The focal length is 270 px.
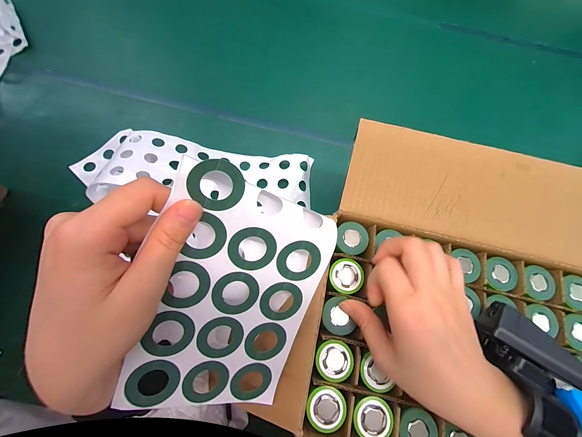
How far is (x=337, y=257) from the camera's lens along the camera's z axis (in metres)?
0.253

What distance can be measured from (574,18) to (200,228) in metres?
0.870

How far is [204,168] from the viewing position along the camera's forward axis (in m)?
0.145

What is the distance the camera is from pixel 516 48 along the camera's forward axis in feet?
1.765

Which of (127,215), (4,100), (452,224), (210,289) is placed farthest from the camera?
(4,100)

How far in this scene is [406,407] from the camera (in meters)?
0.220

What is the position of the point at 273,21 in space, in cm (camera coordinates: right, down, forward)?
(-3.4, -38.8, 52.4)

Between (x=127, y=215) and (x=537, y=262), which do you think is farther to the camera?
(x=537, y=262)

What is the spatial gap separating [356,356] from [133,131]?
1.462 feet

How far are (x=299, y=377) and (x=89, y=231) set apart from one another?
0.186m

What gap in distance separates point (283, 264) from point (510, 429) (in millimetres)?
177

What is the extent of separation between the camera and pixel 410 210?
256 millimetres

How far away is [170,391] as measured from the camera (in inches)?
6.99

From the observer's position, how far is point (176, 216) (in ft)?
0.470

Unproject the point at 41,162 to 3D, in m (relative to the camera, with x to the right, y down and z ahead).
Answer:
(-0.431, -0.096, 0.461)

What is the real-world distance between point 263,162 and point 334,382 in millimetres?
326

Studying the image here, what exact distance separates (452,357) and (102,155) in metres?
0.526

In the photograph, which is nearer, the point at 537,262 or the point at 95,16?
the point at 537,262

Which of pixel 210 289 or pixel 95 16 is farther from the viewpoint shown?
pixel 95 16

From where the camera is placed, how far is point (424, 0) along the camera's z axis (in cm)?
53.9

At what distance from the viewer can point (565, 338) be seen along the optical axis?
0.242 meters

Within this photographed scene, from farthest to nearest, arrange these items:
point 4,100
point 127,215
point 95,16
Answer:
point 95,16, point 4,100, point 127,215

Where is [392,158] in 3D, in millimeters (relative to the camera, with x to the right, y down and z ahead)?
(100, -58, 260)
